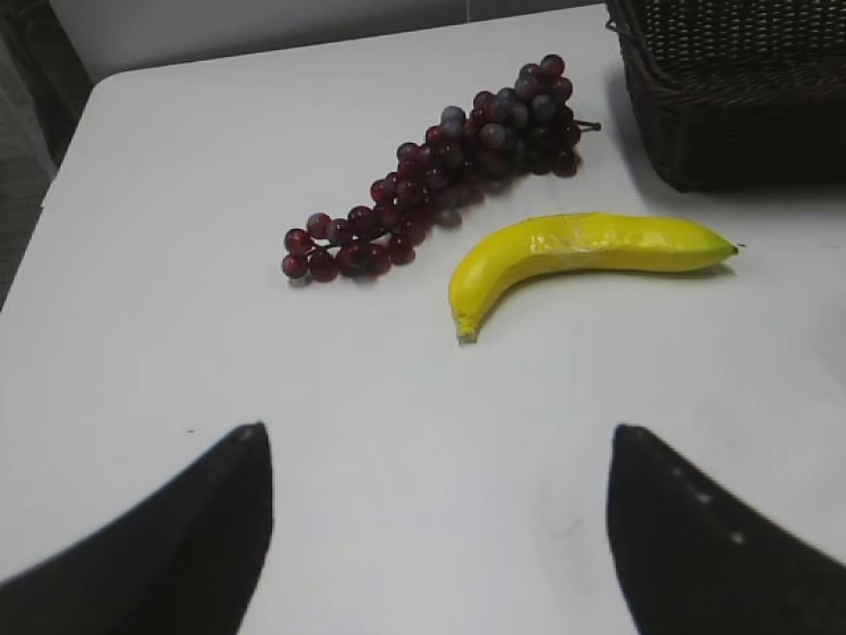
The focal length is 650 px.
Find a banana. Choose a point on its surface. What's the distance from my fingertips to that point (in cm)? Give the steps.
Where the fingertips would meet: at (435, 467), depth ≈ 12.0 cm
Banana: at (542, 245), depth ≈ 39.8 cm
Forward = object depth - fingertip depth = 39.8 - 12.0 = 27.8 cm
Right of the fingertips ≈ 7.1 cm
Down from the fingertips ≈ -6.3 cm
Straight-line distance = √(forward² + right² + down²) = √(27.8² + 7.1² + (-6.3)²) = 29.4 cm
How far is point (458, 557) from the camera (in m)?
0.315
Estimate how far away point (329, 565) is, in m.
0.319
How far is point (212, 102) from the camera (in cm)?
58.0
